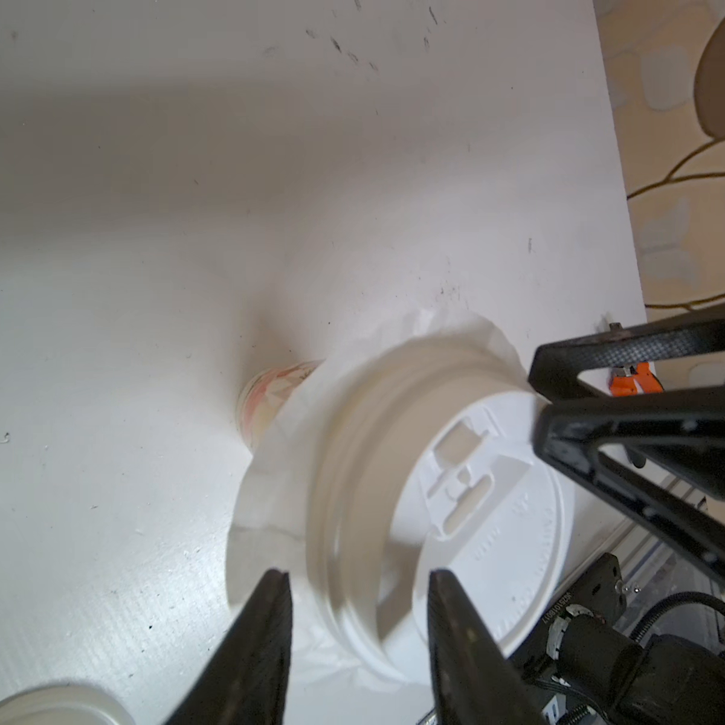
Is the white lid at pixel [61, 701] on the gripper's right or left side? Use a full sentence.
The side of the gripper that the white lid at pixel [61, 701] is on is the left.

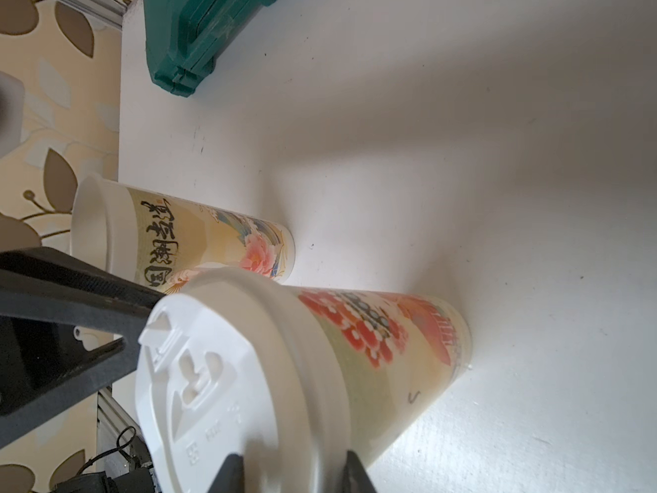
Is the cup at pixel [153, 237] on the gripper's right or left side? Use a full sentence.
The side of the gripper that the cup at pixel [153, 237] is on is the left.

